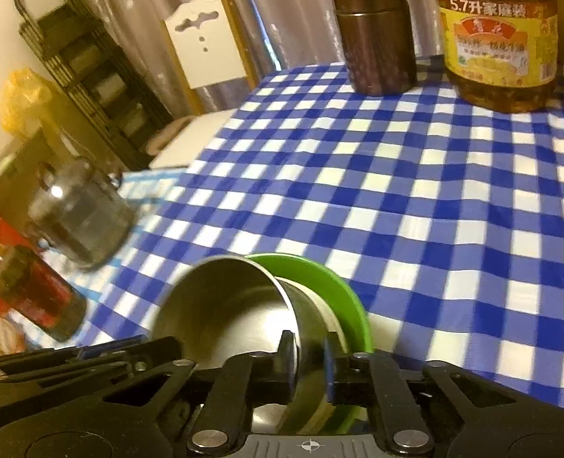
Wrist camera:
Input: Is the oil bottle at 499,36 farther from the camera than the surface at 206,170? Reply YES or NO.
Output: NO.
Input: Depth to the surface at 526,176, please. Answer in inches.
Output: It's about 11.5 in away.
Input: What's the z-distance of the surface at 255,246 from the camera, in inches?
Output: The surface at 255,246 sits about 13.9 in away.
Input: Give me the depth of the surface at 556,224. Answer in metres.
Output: 0.245 m or so.
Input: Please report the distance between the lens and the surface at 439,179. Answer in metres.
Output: Looks like 0.334 m.
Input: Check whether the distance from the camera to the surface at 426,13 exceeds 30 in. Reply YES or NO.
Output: YES.
